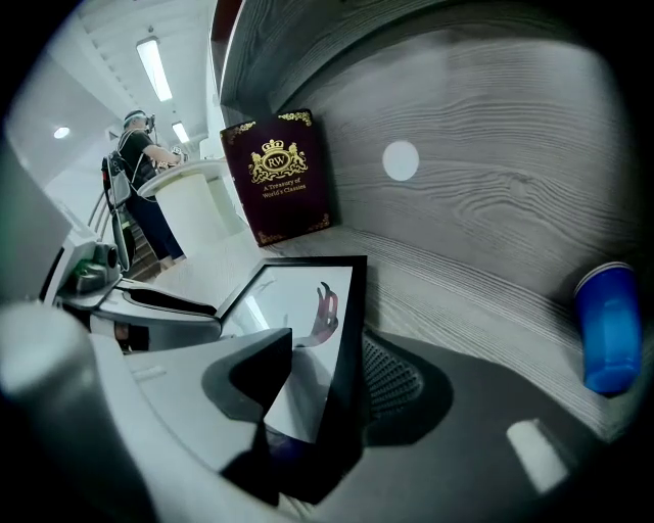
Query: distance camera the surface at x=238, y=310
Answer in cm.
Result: In camera coordinates, the surface at x=238, y=310 has a depth of 13.2 cm.
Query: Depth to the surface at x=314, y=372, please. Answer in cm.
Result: The distance from the camera to the surface at x=314, y=372 comes out to 8.6 cm.
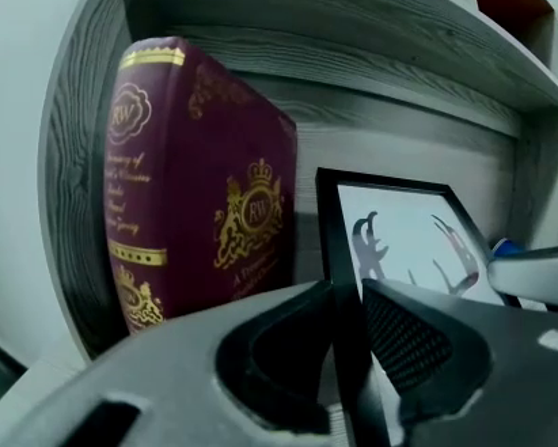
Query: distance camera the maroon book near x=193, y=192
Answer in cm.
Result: In camera coordinates, the maroon book near x=193, y=192 has a depth of 9.1 cm.
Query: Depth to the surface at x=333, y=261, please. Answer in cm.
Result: The distance from the camera to the surface at x=333, y=261 comes out to 11.9 cm.
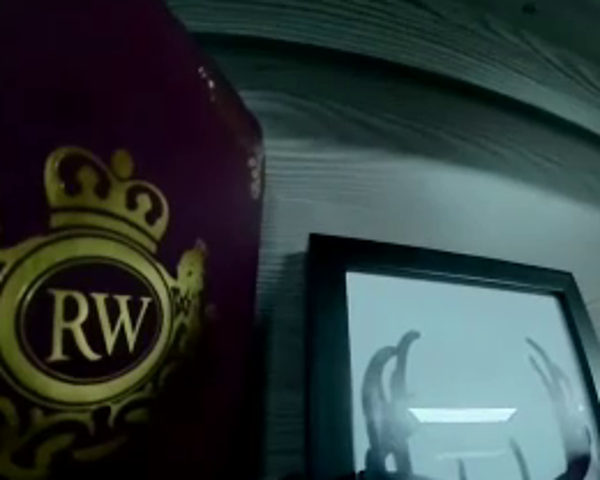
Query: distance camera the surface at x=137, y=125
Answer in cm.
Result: In camera coordinates, the surface at x=137, y=125 has a depth of 7.6 cm.
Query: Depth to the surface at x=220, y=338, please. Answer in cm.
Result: The distance from the camera to the surface at x=220, y=338 comes out to 11.1 cm.
